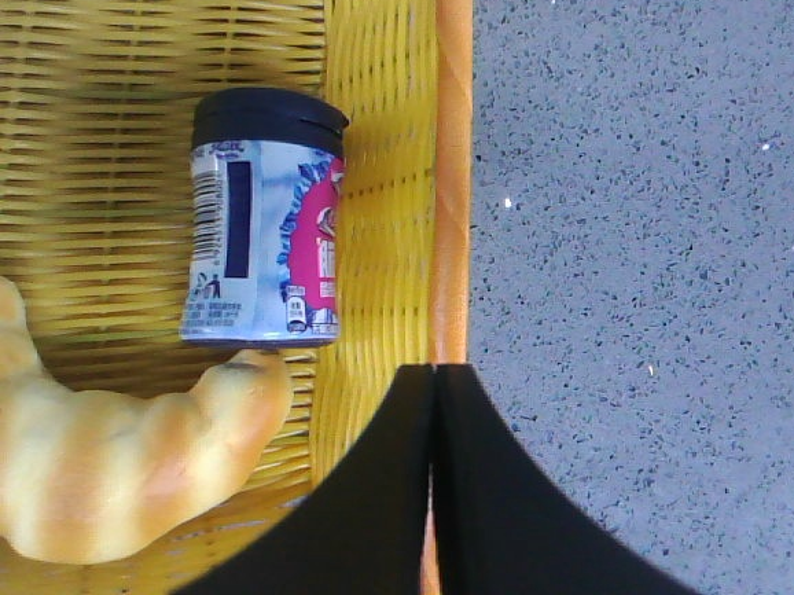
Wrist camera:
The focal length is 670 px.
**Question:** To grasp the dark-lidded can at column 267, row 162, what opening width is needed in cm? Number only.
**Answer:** 4.2

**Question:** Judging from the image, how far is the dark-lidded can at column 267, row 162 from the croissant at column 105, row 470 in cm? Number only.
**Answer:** 9.9

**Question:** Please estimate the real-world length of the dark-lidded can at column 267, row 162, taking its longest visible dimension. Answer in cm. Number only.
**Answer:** 7.9

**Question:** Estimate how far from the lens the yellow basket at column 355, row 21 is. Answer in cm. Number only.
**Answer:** 24.7

